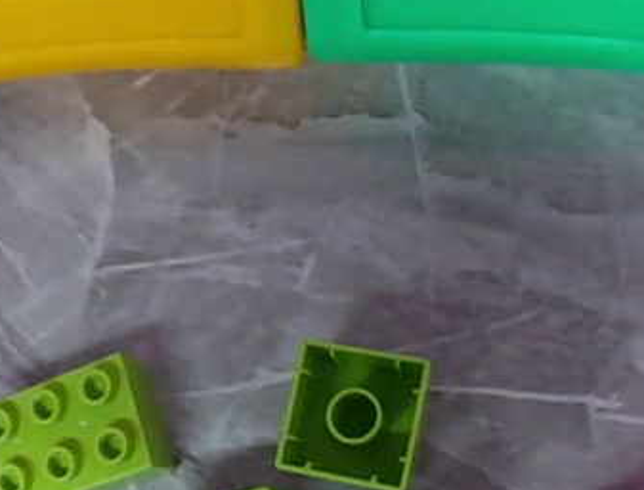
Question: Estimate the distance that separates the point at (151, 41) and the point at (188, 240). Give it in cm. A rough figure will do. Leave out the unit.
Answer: 6

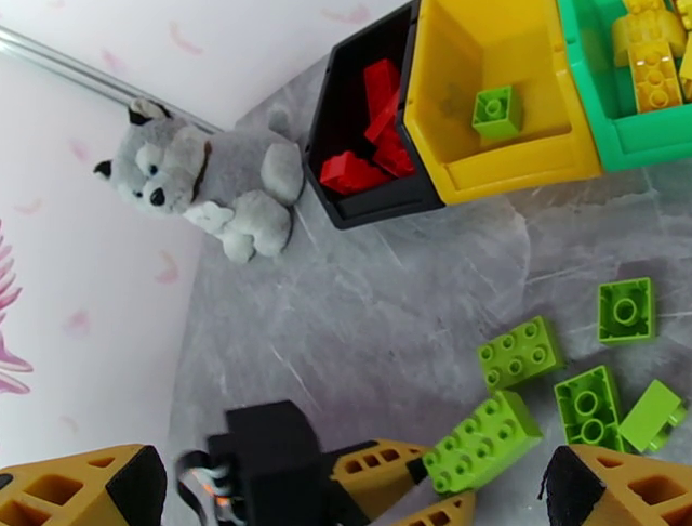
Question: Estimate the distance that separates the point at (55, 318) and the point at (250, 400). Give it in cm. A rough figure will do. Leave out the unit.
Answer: 39

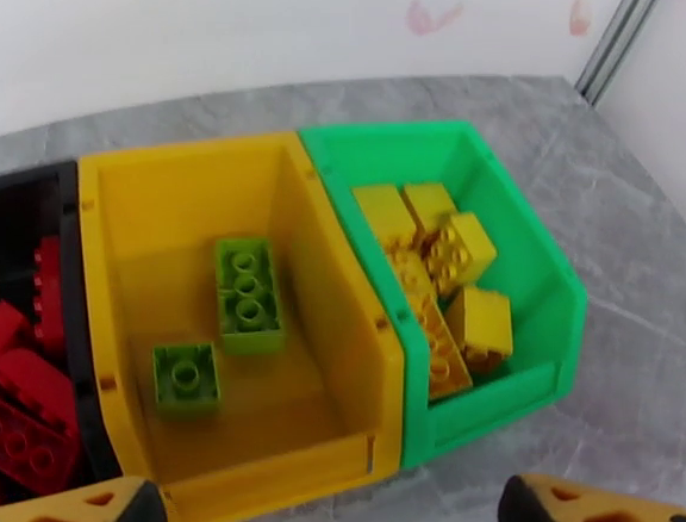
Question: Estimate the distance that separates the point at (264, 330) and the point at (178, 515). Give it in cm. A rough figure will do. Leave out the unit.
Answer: 11

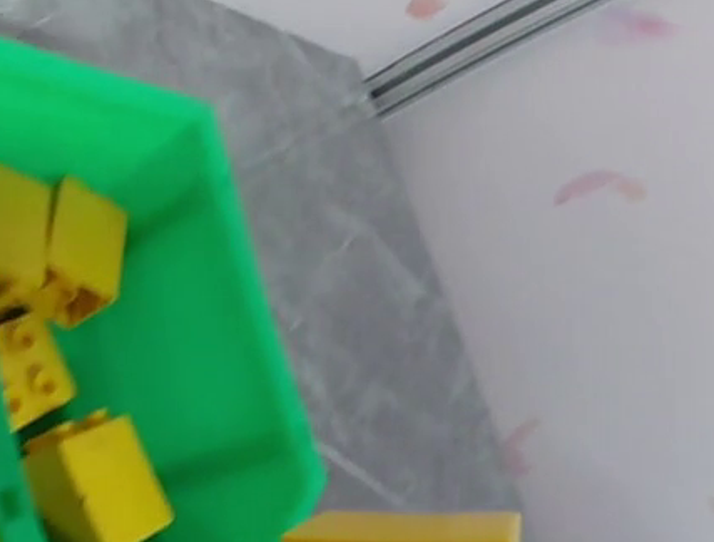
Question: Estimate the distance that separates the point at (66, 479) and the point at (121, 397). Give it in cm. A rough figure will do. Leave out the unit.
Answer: 6

